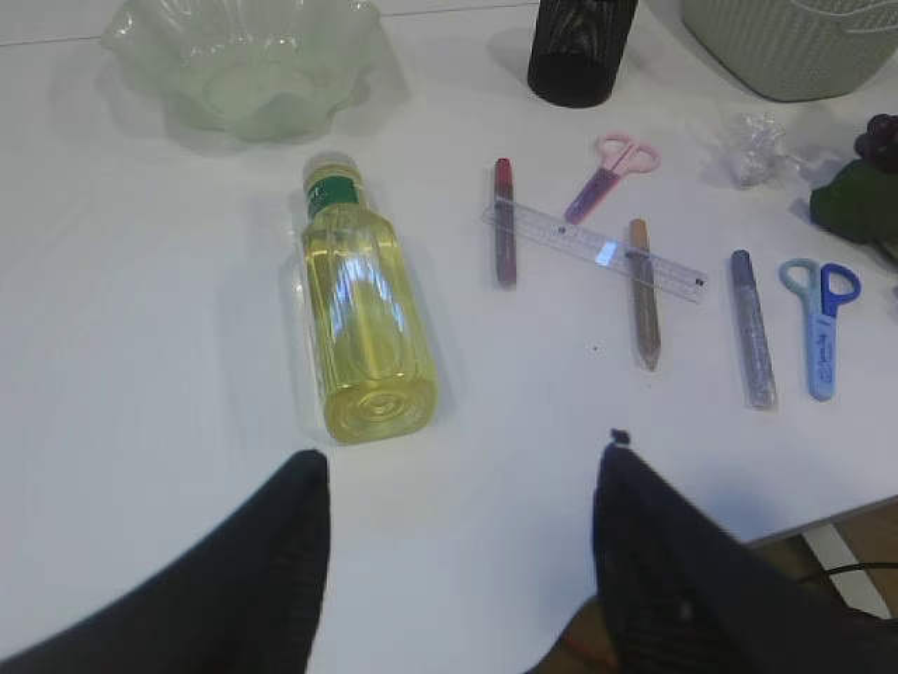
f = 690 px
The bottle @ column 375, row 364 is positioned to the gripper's left.
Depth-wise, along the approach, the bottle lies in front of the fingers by 23 centimetres.
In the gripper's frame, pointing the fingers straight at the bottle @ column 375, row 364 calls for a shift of 4 centimetres left and 8 centimetres down.
